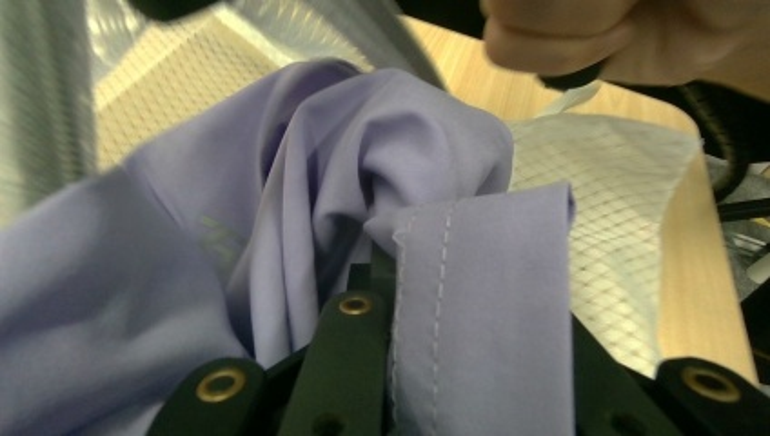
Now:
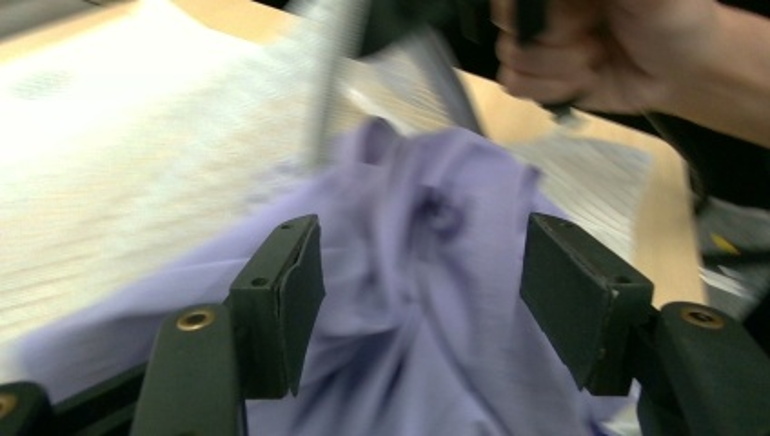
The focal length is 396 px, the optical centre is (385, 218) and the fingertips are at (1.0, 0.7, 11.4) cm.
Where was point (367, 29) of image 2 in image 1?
out of view
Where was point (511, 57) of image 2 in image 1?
[497, 5]
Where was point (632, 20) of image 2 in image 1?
out of view
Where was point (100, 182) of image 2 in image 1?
out of view
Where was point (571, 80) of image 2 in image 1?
[591, 37]
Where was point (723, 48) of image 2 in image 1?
out of view
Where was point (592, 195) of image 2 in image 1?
[608, 193]
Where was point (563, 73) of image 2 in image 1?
[582, 29]
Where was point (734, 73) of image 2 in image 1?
out of view
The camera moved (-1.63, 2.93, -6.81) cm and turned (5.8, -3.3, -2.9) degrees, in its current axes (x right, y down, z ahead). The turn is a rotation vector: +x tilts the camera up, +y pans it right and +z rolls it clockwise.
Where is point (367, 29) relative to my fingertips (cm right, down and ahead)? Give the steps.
In image 1: out of view, so can't triangulate
Depth ≈ 14.8 cm
Right of the camera = (x - centre x) * depth / focal length = (367 - 385) * 14.8 / 396 = -0.7 cm
Down from the camera = (y - centre y) * depth / focal length = (29 - 218) * 14.8 / 396 = -7.1 cm
From the fingertips = (right, down, depth) - fingertips = (-0.7, -7.1, 14.8) - (1.0, 0.7, 11.4) = (-1.7, -7.8, 3.4) cm
Between the fingers? no
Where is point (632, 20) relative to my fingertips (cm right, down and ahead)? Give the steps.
In image 1: out of view, so can't triangulate
Depth ≈ 17.4 cm
Right of the camera ≈ 11.0 cm
Down from the camera ≈ -8.8 cm
From the fingertips = (right, down, depth) - fingertips = (11.0, -8.8, 17.4) - (1.0, 0.7, 11.4) = (10.0, -9.5, 6.0) cm
Between the fingers? no
